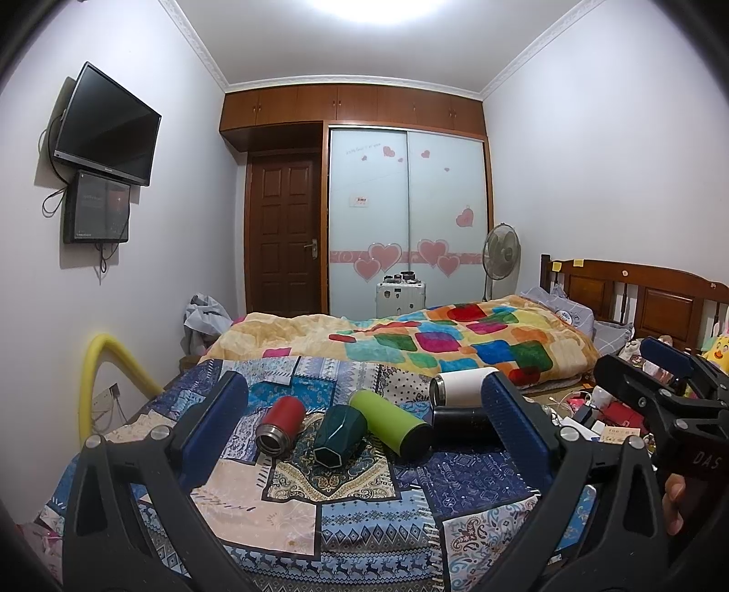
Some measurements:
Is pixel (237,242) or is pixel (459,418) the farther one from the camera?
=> pixel (237,242)
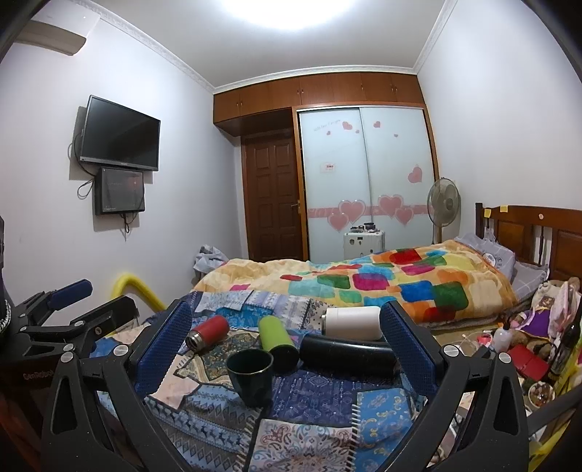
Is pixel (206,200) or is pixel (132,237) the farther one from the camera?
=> pixel (206,200)
